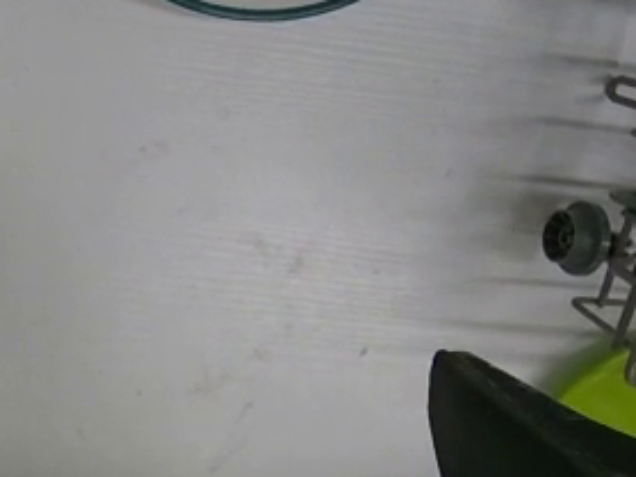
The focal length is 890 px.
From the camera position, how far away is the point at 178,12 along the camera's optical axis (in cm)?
37.2

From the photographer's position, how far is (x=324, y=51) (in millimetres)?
399

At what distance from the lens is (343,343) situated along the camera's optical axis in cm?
46.0

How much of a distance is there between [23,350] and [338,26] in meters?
0.207

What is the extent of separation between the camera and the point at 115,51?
1.214 feet

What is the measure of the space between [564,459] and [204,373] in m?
0.356

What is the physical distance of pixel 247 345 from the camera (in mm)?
444

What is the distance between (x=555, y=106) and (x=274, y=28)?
0.145m

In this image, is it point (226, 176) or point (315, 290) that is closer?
point (226, 176)

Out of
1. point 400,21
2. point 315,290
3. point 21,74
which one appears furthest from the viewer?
point 315,290

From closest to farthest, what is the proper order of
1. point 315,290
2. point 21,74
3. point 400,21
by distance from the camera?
point 21,74
point 400,21
point 315,290

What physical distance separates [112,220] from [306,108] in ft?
0.330

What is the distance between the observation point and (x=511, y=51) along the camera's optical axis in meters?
0.428

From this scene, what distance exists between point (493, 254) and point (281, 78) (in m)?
0.147

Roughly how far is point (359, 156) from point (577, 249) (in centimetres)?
11.2

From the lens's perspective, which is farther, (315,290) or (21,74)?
(315,290)

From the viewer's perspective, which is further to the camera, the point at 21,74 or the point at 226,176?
the point at 226,176

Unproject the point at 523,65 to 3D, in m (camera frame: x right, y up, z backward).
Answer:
(0.093, 0.080, -0.432)

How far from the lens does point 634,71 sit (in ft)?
1.482

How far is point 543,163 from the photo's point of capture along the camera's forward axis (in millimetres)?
456

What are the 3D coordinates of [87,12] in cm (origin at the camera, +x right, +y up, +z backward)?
(-9.5, 9.3, -36.0)

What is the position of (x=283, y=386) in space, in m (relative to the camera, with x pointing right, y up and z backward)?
(-0.018, -0.076, -0.459)

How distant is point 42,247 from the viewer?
0.392 metres
